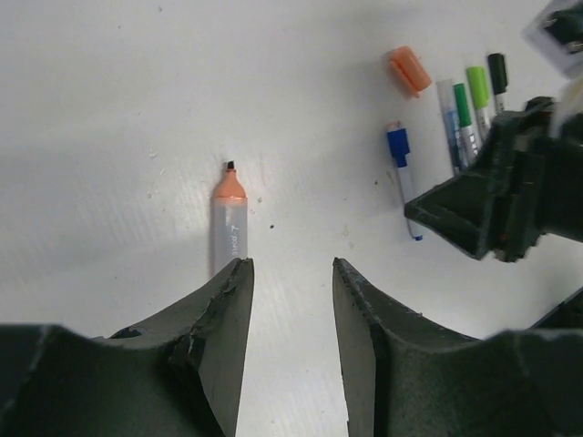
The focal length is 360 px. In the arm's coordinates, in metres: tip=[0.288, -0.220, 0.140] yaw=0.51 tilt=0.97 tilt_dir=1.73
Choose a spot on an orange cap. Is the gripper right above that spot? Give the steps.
Orange cap: pixel (405, 64)
Spot straight below the gripper: (222, 248)
Gap right in the image ≈ 0.154 m
Gap up in the image ≈ 0.154 m
Image right, in the arm's axes = (cos(yaw), sin(yaw)) = (cos(0.51), sin(0.51)) = (0.873, 0.488)
Image up, in the arm's axes = (-sin(yaw), cos(yaw)) = (-0.488, 0.873)
Move = gap right · image right + gap up · image up = 0.154 · (0.873, 0.488) + 0.154 · (-0.488, 0.873) = (0.059, 0.210) m
New position = tip + move = (0.288, -0.220) + (0.059, 0.210) = (0.347, -0.010) m
Distance to move = √(0.059² + 0.210²) = 0.218 m
Lined up (within 0.02 m)? 0.218 ≥ 0.02, so no
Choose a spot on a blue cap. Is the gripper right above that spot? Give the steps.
Blue cap: pixel (397, 137)
Spot straight below the gripper: (222, 248)
Gap right in the image ≈ 0.153 m
Gap up in the image ≈ 0.093 m
Image right, in the arm's axes = (cos(yaw), sin(yaw)) = (cos(0.51), sin(0.51)) = (0.873, 0.488)
Image up, in the arm's axes = (-sin(yaw), cos(yaw)) = (-0.488, 0.873)
Move = gap right · image right + gap up · image up = 0.153 · (0.873, 0.488) + 0.093 · (-0.488, 0.873) = (0.088, 0.156) m
New position = tip + move = (0.288, -0.220) + (0.088, 0.156) = (0.376, -0.064) m
Distance to move = √(0.088² + 0.156²) = 0.179 m
Lined up (within 0.02 m)? 0.179 ≥ 0.02, so no
